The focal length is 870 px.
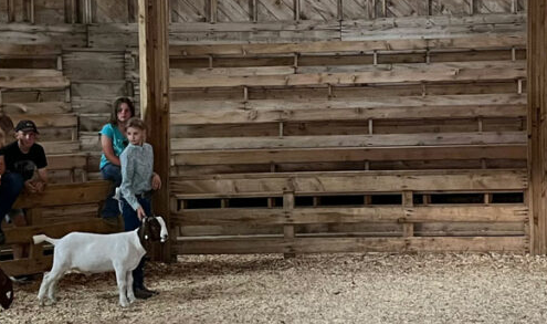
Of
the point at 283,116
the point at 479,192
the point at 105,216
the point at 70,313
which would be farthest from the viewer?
the point at 283,116

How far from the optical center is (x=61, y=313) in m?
7.26

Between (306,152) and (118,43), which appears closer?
(306,152)

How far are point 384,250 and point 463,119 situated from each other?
3.80 metres

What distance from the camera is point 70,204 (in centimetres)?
890

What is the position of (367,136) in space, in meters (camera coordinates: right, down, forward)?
(1.39, -0.37, 12.80)

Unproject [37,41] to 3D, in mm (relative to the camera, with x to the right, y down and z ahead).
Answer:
(-3988, -2040, 15011)

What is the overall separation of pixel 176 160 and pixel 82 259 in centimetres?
507

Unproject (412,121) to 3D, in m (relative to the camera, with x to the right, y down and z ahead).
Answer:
(2.10, -0.61, 13.03)

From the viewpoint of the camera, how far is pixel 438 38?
46.0 feet

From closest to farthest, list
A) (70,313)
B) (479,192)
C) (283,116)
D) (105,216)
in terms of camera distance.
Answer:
(70,313) < (105,216) < (479,192) < (283,116)

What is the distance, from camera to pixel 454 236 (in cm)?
991

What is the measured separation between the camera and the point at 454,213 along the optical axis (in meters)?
9.69

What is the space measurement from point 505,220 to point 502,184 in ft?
1.34

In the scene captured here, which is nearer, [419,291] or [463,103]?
[419,291]

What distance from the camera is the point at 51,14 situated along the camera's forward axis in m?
15.4

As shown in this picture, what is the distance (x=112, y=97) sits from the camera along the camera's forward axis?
46.9 feet

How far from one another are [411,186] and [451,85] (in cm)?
395

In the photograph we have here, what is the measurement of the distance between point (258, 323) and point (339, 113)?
21.2 feet

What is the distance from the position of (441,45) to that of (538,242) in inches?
200

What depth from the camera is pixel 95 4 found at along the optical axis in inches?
614

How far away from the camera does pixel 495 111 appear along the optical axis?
1245 centimetres

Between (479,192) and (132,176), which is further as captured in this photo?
(479,192)
